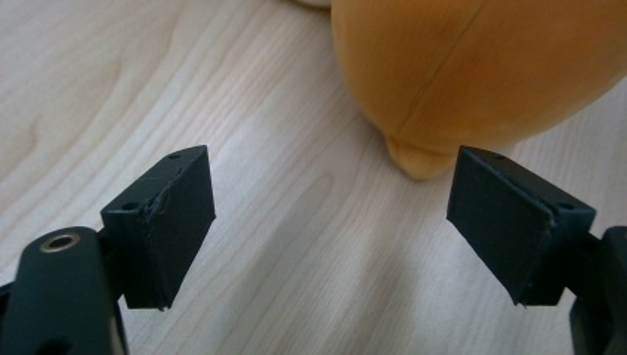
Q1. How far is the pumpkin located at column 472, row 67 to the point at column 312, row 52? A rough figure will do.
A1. The pumpkin located at column 472, row 67 and the point at column 312, row 52 sit about 10 cm from each other.

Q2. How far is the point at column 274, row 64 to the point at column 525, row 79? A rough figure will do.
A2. The point at column 274, row 64 and the point at column 525, row 79 sit about 12 cm from each other.

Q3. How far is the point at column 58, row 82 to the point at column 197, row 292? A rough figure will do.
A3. The point at column 58, row 82 and the point at column 197, row 292 sit about 13 cm from each other.

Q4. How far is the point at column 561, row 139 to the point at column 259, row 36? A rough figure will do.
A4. The point at column 561, row 139 and the point at column 259, row 36 sit about 16 cm from each other.

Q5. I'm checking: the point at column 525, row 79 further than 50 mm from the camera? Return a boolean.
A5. True

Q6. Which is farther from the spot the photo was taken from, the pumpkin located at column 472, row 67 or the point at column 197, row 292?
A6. Seen from the camera, of the pumpkin located at column 472, row 67 and the point at column 197, row 292 the further one is the point at column 197, row 292.

